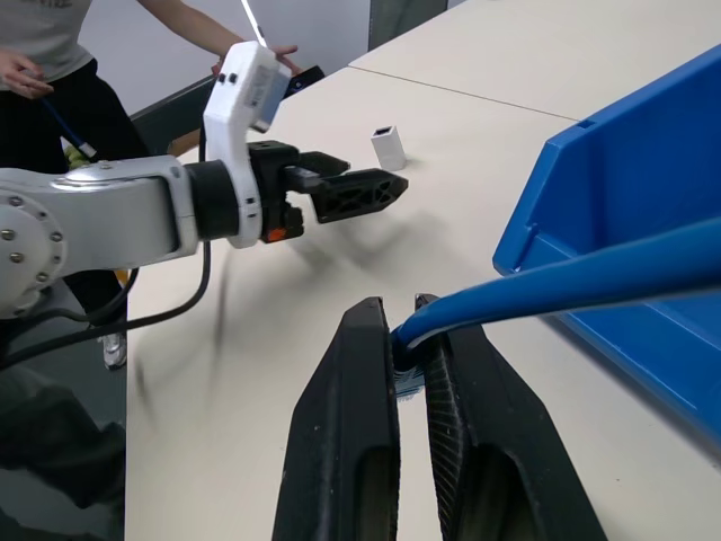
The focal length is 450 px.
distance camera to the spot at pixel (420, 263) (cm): 28.7
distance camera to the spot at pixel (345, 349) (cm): 7.2
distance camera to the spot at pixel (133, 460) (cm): 24.5
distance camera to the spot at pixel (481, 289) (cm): 6.1
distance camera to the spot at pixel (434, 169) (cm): 36.1
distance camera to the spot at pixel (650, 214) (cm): 21.5
